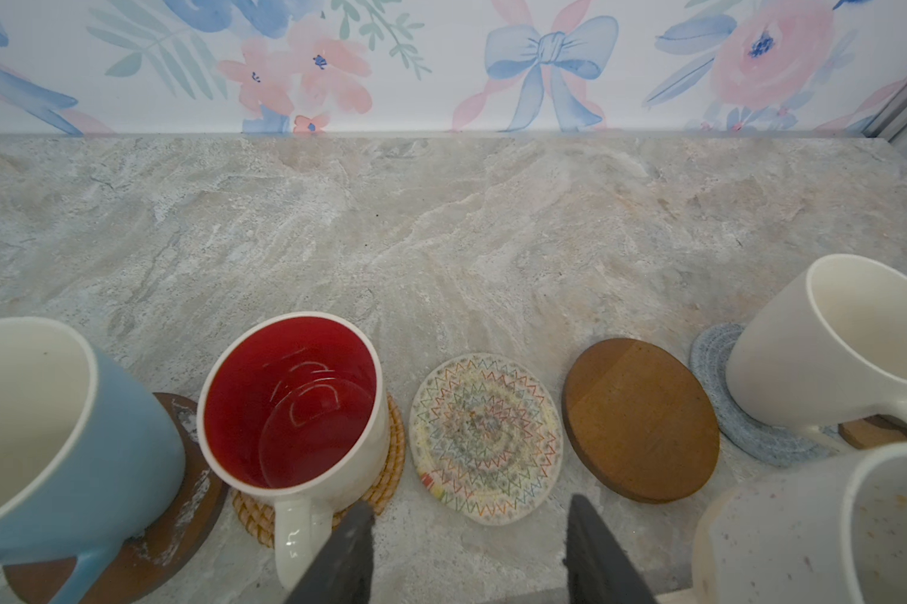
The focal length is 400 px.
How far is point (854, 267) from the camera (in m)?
0.25
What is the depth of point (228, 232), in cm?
35.0
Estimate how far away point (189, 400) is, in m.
0.26
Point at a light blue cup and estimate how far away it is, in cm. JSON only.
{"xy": [11, 438], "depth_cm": 19.3}
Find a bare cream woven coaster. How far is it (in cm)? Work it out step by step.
Position in the image: (485, 438)
Opposite edges: (410, 439), (562, 439)
Span in pixels = 562 - 410 = 152 px
True span ≈ 10.2 cm
Distance = focal length * true span / span in pixels = 400 * 10.2 / 152 = 26.8 cm
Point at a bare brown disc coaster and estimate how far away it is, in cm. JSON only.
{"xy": [640, 419], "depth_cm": 28.1}
